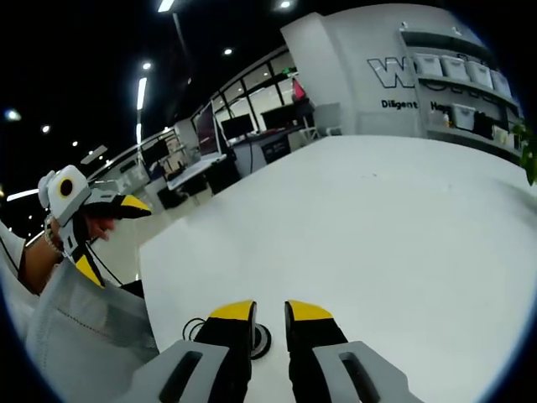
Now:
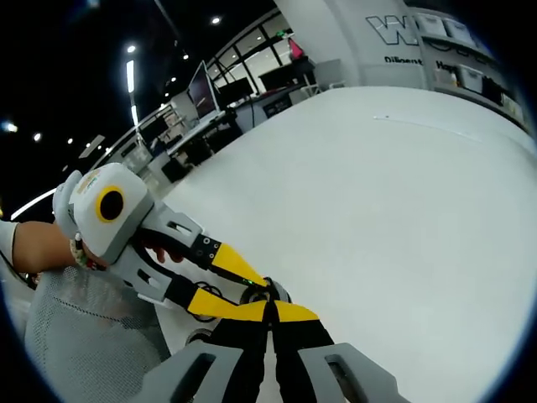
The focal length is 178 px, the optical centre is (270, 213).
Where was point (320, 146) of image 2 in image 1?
[308, 204]
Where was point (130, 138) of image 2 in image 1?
[131, 156]
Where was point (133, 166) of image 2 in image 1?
[129, 184]
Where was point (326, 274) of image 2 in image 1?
hidden
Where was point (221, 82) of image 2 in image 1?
[225, 116]
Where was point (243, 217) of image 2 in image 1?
[235, 266]
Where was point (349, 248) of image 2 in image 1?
[320, 300]
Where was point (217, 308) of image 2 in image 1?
hidden
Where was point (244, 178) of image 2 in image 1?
[238, 227]
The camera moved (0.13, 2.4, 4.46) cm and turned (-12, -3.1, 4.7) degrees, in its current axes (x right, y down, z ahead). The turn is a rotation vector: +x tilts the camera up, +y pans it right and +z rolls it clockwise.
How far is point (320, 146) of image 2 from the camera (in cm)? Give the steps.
Same point in image 1: (308, 204)
Lens distortion: too large to triangulate
Depth by eye ≈ 31.8 cm
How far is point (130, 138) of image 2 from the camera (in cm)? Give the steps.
Same point in image 1: (131, 156)
Lens distortion: too large to triangulate
Depth by eye ≈ 367.0 cm
